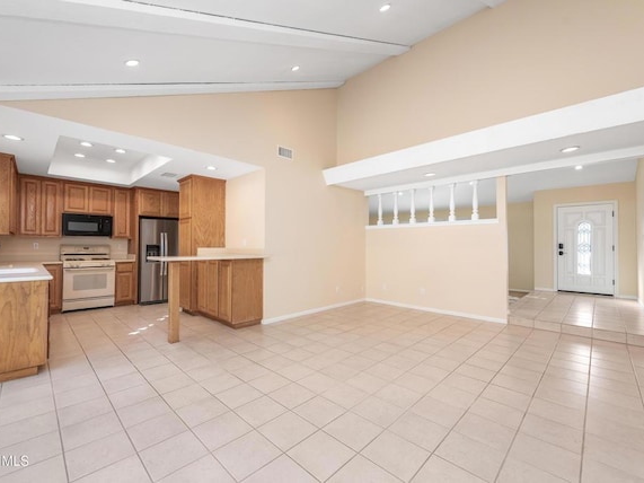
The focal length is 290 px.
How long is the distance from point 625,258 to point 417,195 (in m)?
4.34

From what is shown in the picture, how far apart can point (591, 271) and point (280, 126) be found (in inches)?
294

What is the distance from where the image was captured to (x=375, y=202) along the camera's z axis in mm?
8699

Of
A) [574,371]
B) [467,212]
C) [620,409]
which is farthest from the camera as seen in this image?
[467,212]

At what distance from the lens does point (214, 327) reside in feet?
14.1

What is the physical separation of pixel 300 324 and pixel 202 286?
1828mm

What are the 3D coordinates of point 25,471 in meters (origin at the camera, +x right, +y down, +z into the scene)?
(-1.61, 1.24, 1.49)

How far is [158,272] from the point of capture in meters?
5.99

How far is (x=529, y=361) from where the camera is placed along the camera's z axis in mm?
3172

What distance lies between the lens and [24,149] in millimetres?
3560

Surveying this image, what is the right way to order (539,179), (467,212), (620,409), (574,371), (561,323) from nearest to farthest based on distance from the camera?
(620,409), (574,371), (561,323), (539,179), (467,212)

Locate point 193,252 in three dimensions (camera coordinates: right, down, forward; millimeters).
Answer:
(-2257, 187, 4963)

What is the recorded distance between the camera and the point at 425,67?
4810 millimetres

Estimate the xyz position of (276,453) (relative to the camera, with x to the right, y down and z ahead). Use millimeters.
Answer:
(-270, 1253, 1704)

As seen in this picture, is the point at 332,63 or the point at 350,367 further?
the point at 332,63

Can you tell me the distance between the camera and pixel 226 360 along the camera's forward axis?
3.07 meters

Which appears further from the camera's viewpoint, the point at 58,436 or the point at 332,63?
the point at 332,63

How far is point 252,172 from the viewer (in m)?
4.74

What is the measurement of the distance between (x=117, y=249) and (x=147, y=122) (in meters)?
4.16

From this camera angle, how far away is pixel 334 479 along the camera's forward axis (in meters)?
1.52

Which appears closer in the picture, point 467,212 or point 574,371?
point 574,371

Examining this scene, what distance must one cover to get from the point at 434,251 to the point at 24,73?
18.5ft

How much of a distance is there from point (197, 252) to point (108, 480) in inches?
149
